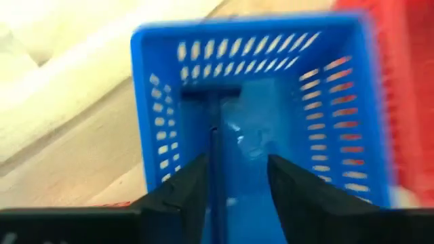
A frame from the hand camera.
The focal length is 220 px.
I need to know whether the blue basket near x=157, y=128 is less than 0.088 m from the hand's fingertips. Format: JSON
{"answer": true}
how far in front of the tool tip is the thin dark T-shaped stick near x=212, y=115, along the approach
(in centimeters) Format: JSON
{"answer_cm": 4.8}
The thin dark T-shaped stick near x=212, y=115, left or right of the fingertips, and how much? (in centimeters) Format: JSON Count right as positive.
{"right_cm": -1.5}
